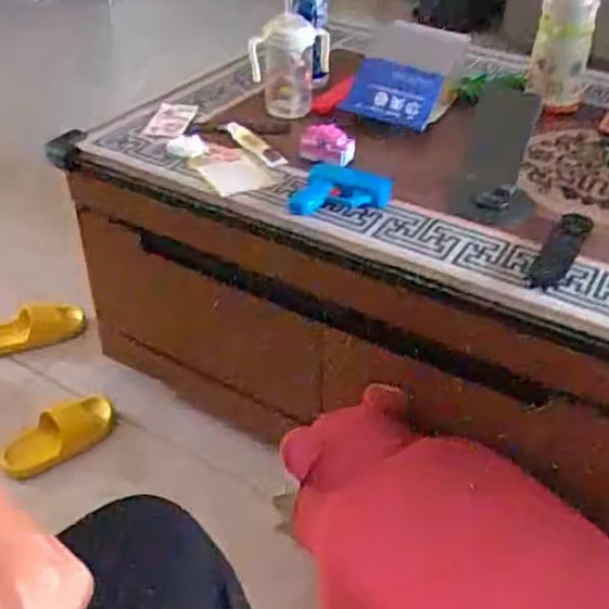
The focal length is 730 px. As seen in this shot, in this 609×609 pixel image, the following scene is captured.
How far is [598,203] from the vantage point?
906mm

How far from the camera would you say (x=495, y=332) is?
77.0 centimetres

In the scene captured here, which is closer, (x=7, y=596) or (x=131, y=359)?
(x=7, y=596)

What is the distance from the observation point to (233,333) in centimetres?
100.4

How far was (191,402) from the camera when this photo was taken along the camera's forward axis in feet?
3.643

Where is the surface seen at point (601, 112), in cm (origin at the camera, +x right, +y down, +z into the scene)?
(44.3, -28.7, 107.7)

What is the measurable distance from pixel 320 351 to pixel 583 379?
0.324 m

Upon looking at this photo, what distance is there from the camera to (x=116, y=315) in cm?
108.5

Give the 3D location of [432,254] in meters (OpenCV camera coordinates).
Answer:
(0.141, -0.055, 0.802)

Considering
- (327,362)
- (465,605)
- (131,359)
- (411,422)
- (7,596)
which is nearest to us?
(7,596)

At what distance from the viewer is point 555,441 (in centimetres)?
77.4

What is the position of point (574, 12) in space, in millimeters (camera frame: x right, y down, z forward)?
(394, -425, 1049)

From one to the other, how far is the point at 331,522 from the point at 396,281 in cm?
27.7

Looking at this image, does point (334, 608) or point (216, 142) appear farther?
point (216, 142)

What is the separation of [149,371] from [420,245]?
50.5 centimetres

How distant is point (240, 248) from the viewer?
896 millimetres

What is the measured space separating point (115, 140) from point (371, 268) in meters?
0.401

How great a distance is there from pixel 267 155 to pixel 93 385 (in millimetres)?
491

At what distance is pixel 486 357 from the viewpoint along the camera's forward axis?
788 mm

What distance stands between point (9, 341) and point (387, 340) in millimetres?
698

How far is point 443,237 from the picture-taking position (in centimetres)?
81.8

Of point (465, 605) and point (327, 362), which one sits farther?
point (327, 362)

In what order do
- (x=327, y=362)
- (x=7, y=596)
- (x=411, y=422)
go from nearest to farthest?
(x=7, y=596)
(x=411, y=422)
(x=327, y=362)
